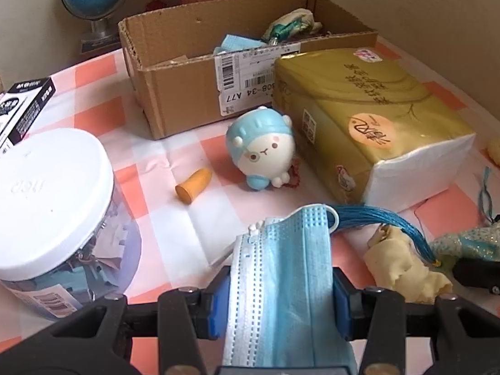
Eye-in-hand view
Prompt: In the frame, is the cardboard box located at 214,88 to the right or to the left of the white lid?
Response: right

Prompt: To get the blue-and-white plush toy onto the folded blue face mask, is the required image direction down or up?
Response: down

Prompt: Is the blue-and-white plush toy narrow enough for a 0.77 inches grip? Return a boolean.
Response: false

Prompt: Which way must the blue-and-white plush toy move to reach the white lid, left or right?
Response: left

